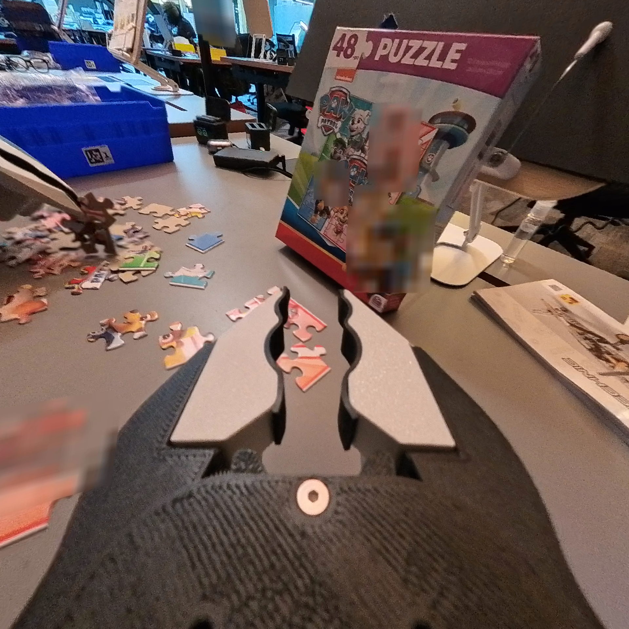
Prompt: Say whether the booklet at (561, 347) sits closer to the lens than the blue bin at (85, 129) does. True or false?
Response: true

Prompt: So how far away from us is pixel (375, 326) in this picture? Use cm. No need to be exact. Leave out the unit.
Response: 10

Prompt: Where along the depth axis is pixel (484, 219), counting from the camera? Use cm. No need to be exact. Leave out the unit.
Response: 216

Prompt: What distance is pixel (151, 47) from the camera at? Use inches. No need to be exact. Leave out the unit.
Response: 151

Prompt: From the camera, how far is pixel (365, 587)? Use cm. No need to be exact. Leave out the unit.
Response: 4

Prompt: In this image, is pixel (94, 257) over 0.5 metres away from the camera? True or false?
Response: false

